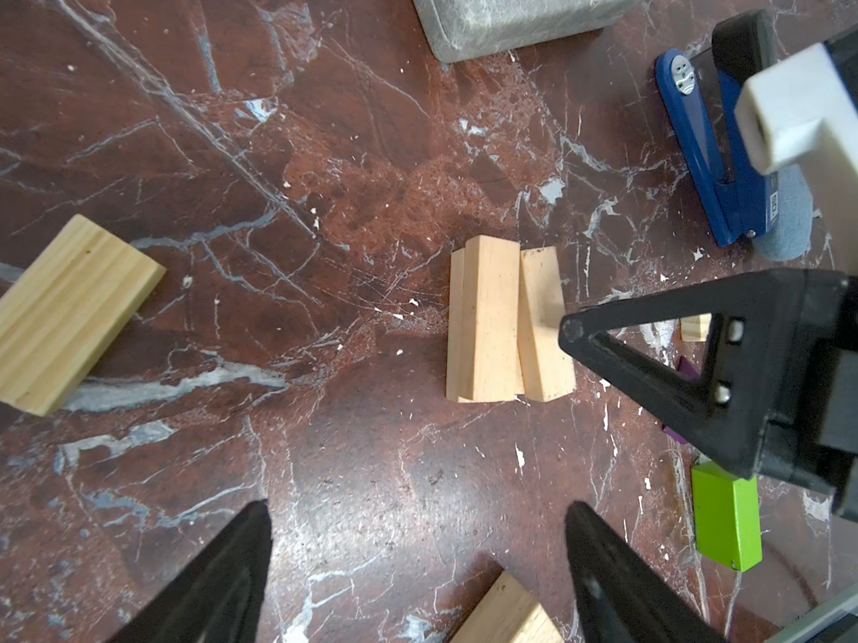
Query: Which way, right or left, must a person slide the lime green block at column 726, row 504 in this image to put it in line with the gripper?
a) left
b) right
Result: a)
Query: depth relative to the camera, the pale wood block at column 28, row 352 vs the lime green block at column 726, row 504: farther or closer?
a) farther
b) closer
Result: b)
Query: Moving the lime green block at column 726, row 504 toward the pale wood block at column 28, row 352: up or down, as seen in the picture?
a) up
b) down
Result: a)
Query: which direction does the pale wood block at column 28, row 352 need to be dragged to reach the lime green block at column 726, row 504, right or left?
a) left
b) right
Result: b)
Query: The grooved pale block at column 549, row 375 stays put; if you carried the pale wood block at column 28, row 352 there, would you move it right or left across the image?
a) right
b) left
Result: a)
